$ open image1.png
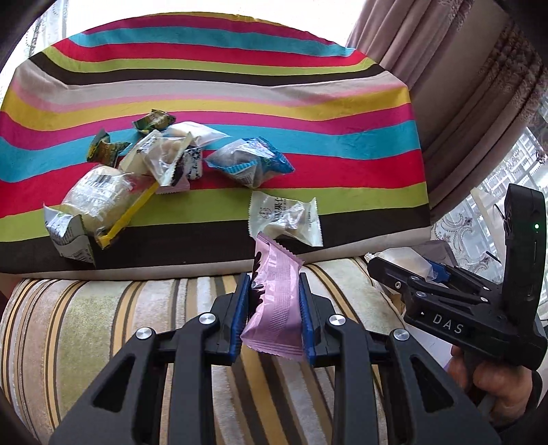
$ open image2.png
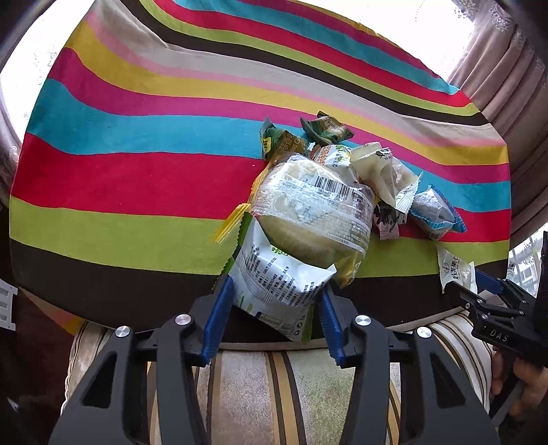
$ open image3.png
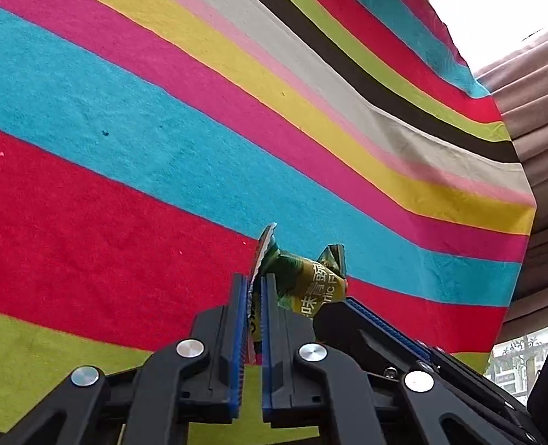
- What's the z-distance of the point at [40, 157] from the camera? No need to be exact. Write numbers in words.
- eleven centimetres
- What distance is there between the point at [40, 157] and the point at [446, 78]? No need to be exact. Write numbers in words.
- sixty-two centimetres
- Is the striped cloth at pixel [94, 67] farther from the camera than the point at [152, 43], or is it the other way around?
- the point at [152, 43]
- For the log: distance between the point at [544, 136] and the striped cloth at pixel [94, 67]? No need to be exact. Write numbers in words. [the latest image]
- sixty-four centimetres
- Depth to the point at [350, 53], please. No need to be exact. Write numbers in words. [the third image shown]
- thirty-eight centimetres
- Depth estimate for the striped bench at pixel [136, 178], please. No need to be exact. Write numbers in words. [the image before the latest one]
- fifteen centimetres
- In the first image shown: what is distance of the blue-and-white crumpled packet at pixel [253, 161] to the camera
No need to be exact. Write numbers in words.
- twenty-one centimetres
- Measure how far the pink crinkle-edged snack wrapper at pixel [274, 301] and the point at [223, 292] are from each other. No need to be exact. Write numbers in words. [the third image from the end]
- eight centimetres
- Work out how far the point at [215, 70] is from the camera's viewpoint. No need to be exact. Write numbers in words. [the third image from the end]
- thirty-seven centimetres
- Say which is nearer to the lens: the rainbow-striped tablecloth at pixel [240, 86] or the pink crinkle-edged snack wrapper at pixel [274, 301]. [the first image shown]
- the pink crinkle-edged snack wrapper
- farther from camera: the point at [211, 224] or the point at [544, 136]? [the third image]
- the point at [544, 136]
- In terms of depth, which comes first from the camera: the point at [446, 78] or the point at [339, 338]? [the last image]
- the point at [339, 338]
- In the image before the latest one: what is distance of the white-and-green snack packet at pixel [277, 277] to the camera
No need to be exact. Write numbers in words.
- ten centimetres
